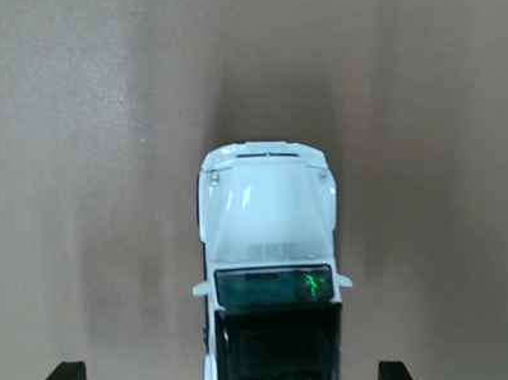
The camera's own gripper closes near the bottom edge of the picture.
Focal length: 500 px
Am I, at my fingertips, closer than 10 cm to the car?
Yes.

